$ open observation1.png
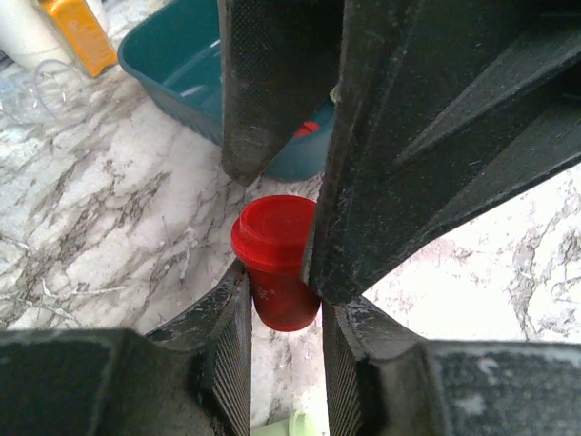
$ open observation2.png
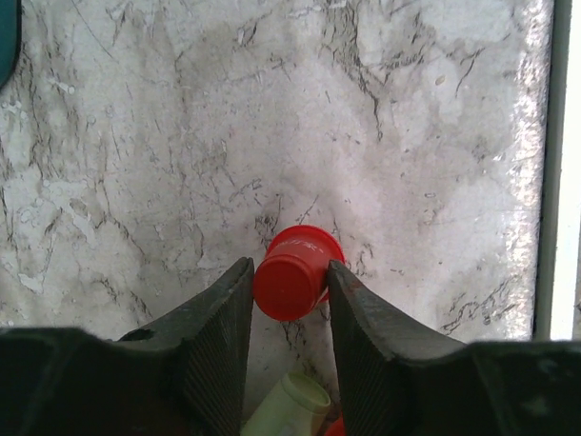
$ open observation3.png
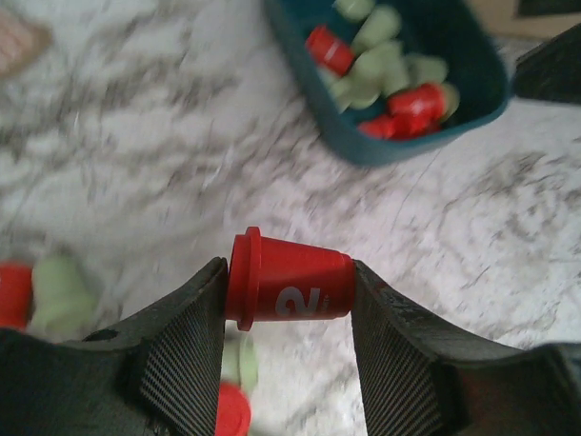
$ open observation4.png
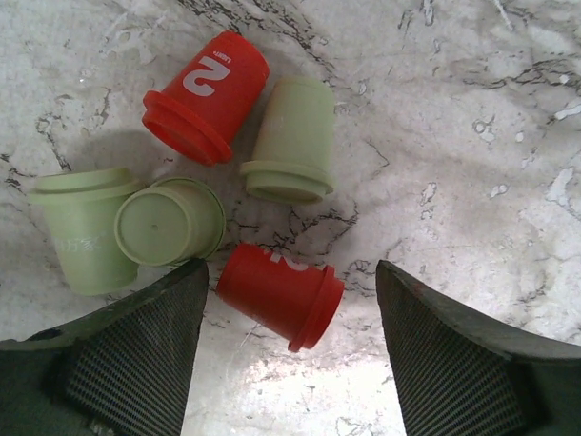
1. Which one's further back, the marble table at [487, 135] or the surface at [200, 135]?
the marble table at [487, 135]
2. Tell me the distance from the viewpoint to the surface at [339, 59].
15.9 centimetres
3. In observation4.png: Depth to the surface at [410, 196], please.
16.8 centimetres
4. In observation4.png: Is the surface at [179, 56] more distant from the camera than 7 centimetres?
yes
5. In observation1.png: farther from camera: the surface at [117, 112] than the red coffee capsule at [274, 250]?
yes
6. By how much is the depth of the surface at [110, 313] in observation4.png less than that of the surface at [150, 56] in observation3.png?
24.5 centimetres
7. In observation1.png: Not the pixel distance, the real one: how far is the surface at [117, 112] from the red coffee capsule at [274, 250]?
36.8 centimetres
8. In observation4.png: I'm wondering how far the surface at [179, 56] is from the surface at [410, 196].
11.5 centimetres
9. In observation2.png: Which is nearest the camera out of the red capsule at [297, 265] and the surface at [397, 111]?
the red capsule at [297, 265]
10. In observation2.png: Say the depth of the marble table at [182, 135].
18.8 centimetres
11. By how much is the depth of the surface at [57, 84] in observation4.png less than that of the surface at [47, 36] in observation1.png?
27.4 centimetres
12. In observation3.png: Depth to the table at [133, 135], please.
31.0 centimetres
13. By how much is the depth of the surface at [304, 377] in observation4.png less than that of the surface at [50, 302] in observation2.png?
4.8 centimetres
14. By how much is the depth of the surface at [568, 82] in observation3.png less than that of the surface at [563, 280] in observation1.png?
12.3 centimetres
